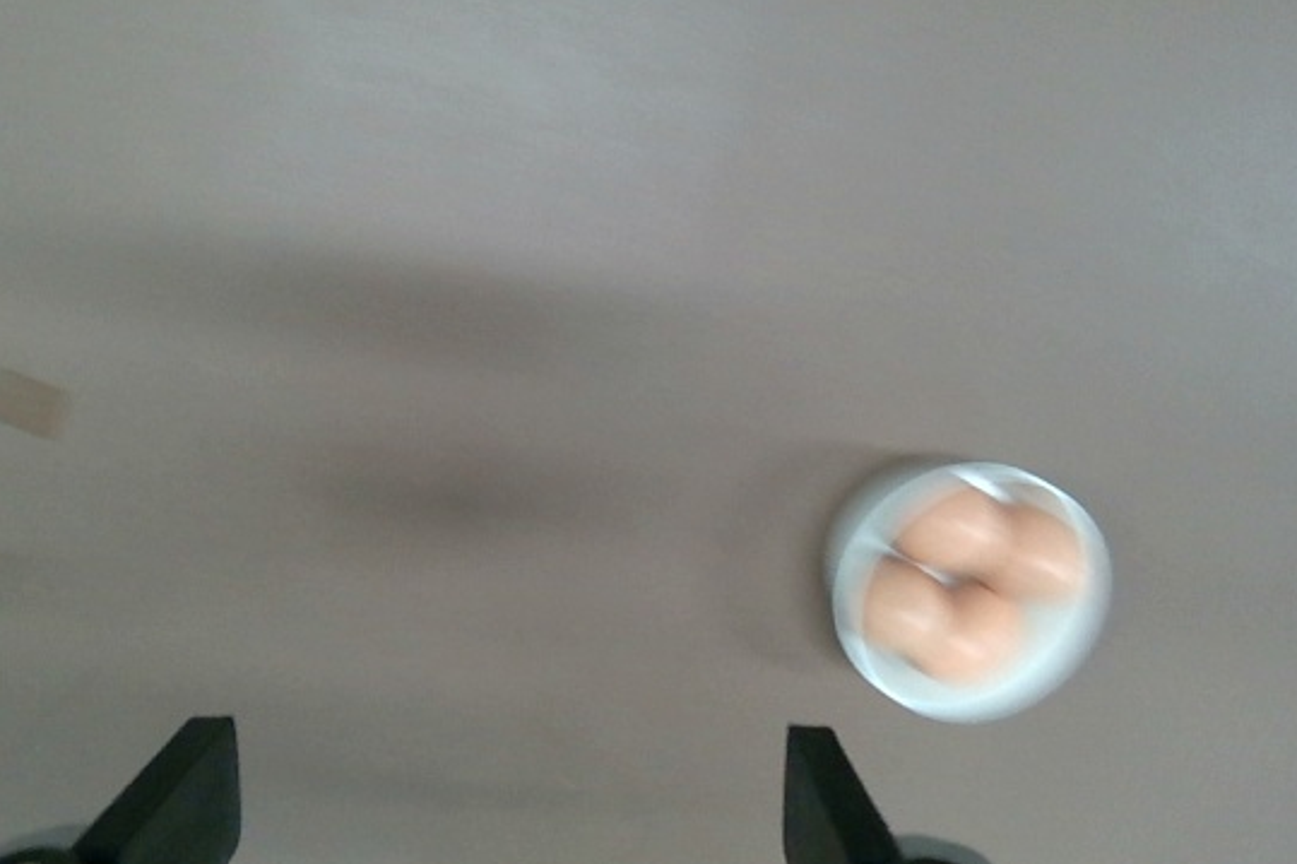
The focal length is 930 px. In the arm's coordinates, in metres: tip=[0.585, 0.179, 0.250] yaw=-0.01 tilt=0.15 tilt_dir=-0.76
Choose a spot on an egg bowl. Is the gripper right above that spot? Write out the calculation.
Egg bowl: pixel (1059, 629)
Where the gripper would land: (486, 412)
Gap right in the image ≈ 0.261 m
Gap up in the image ≈ -0.104 m
Image right, in the arm's axes = (cos(yaw), sin(yaw)) = (cos(-0.01), sin(-0.01)) = (1.000, -0.010)
Image up, in the arm's axes = (-sin(yaw), cos(yaw)) = (0.010, 1.000)
Move = gap right × image right + gap up × image up = 0.261 × (1.000, -0.010) + (-0.104) × (0.010, 1.000) = (0.260, -0.107) m
Target = tip + move = (0.585, 0.179) + (0.260, -0.107) = (0.845, 0.072) m
Distance to move = √(0.260² + (-0.107)²) = 0.281 m
Lined up (within 0.02 m)? 0.281 ≥ 0.02, so no
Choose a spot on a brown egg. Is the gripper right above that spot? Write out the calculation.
Brown egg: pixel (956, 533)
Where the gripper would land: (486, 412)
Gap right in the image ≈ 0.197 m
Gap up in the image ≈ -0.048 m
Image right, in the arm's axes = (cos(yaw), sin(yaw)) = (cos(-0.01), sin(-0.01)) = (1.000, -0.010)
Image up, in the arm's axes = (-sin(yaw), cos(yaw)) = (0.010, 1.000)
Move = gap right × image right + gap up × image up = 0.197 × (1.000, -0.010) + (-0.048) × (0.010, 1.000) = (0.197, -0.050) m
Target = tip + move = (0.585, 0.179) + (0.197, -0.050) = (0.782, 0.129) m
Distance to move = √(0.197² + (-0.050)²) = 0.203 m
Lined up (within 0.02 m)? 0.203 ≥ 0.02, so no
